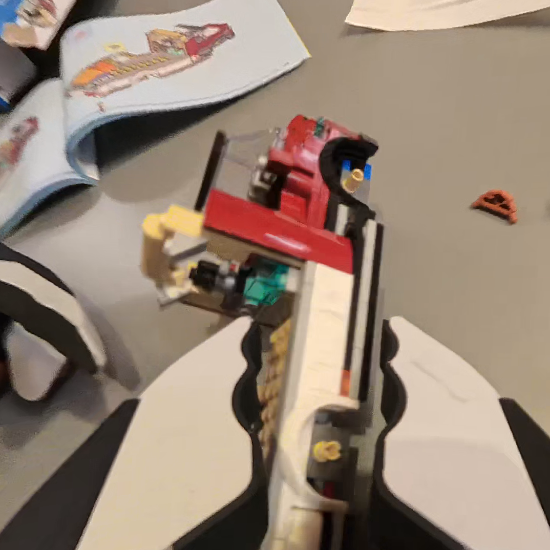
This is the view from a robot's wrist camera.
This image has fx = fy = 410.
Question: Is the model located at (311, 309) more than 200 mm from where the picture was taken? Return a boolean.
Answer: false

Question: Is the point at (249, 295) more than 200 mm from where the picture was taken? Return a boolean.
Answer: false

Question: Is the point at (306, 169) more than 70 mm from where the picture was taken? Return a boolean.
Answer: true

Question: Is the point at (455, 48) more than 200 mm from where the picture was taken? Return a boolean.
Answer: true

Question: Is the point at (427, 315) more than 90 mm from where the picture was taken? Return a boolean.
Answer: true

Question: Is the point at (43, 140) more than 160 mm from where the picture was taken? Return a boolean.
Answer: true

